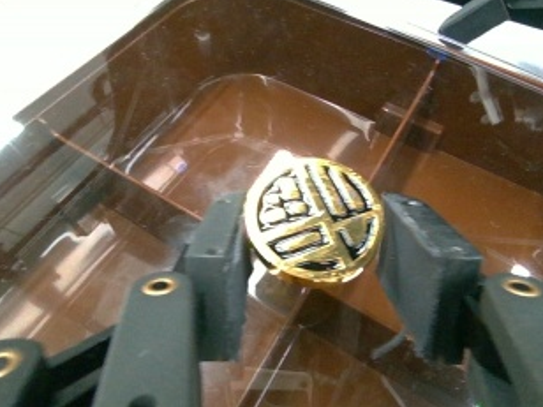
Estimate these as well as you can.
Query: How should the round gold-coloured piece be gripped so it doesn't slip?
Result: Firmly, by its opposite edges
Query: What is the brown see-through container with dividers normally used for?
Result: It is used for storing small items and keeping them sorted in separate sections.
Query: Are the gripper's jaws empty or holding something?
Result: Holding something
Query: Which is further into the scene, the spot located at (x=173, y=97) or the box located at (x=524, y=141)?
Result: The spot located at (x=173, y=97)
